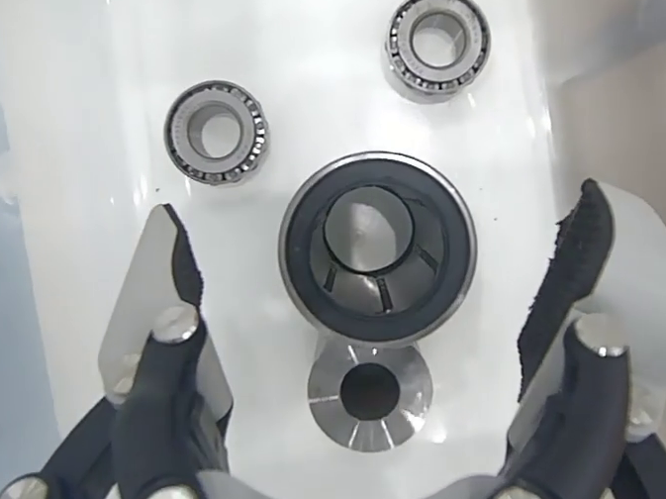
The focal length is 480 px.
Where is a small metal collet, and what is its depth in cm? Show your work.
Location: (370, 391)
Opposite edges: (308, 391), (431, 403)
Span in the image = sqrt((431 - 308)^2 + (403 - 391)^2) = 124 px
Physical span ≈ 3.7 cm
Depth = focal length * physical span / span in the image = 480 * 3.7 / 124 = 14.3 cm
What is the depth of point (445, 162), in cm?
18.8
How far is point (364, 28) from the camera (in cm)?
18.7
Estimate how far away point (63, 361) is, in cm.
19.0
